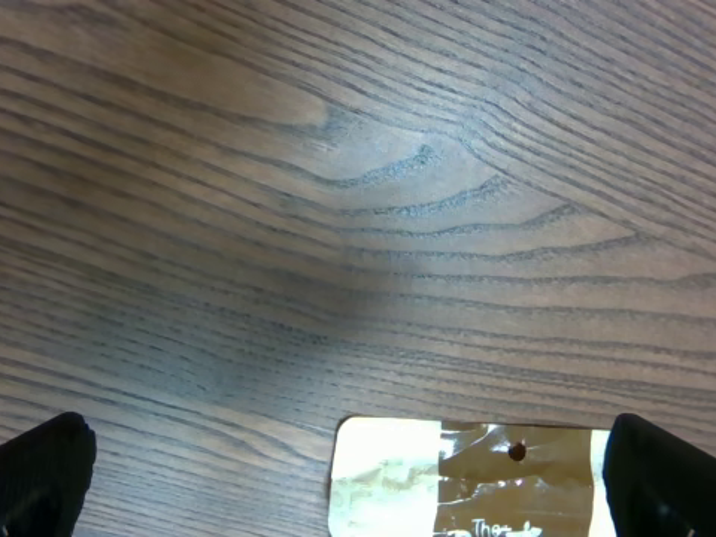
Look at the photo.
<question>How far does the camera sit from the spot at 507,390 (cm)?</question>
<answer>Roughly 20.9cm.</answer>
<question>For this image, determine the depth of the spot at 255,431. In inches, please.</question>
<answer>Roughly 7.7in.</answer>
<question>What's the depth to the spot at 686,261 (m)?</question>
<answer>Roughly 0.205m.</answer>
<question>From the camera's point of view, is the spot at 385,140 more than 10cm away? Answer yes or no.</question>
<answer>Yes.</answer>
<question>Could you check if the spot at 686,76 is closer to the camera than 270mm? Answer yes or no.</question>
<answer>Yes.</answer>
